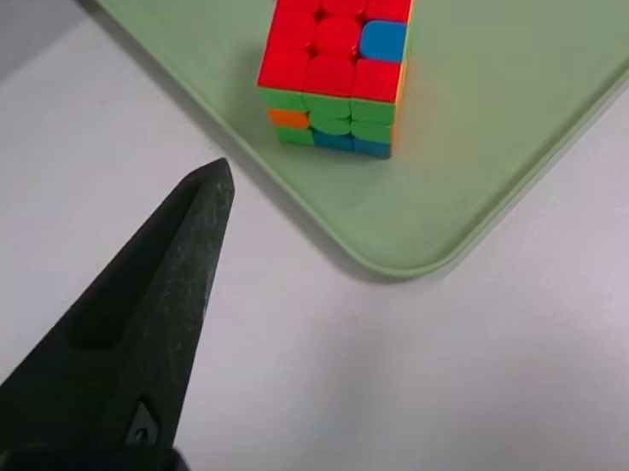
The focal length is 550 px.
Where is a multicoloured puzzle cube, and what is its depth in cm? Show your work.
Pixel: (329, 82)
Edge pixels: (264, 51), (403, 74)
Size in pixels = √((403 − 264)² + (74 − 51)²) = 141 px
Actual size ≈ 5.6 cm
Depth = focal length × actual size / size in pixels = 550 × 5.6 / 141 = 21.8 cm
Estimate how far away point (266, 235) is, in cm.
25.4
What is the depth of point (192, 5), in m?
0.29
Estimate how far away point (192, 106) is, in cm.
27.4
